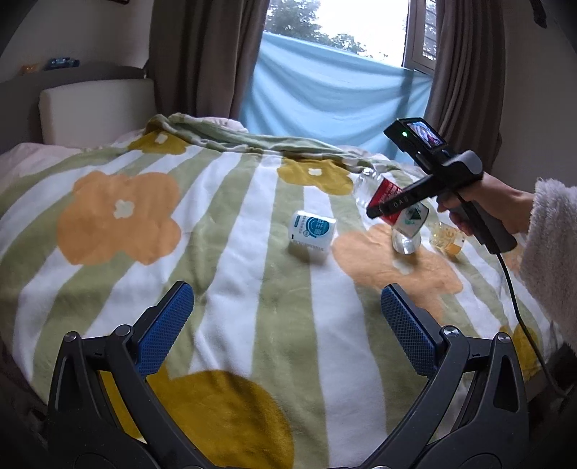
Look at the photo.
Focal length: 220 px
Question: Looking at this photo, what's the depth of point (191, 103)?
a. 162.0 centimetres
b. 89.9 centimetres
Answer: b

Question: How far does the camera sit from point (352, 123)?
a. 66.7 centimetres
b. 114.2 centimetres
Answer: b

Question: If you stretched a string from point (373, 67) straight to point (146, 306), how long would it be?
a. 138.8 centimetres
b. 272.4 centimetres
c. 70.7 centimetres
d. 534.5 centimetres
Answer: a

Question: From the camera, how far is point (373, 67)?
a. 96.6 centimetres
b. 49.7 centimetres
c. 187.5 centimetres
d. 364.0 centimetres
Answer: a

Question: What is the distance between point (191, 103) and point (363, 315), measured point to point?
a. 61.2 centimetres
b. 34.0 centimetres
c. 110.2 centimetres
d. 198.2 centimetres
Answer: c

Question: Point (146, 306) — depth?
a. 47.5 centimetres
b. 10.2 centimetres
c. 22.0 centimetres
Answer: c

